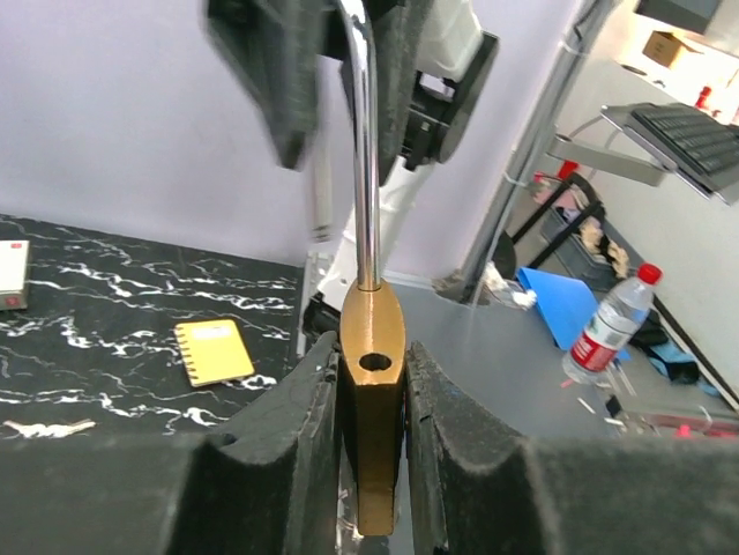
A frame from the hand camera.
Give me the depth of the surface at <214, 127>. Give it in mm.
I'd say 763 millimeters.
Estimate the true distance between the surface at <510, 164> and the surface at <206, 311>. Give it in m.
Around 0.527 meters.
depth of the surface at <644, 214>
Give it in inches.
It's about 114.5 inches away.
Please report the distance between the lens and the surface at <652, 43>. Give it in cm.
That's 336.5 centimeters.
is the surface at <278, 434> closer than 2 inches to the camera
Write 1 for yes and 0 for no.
0
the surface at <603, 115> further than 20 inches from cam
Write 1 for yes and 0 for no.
1
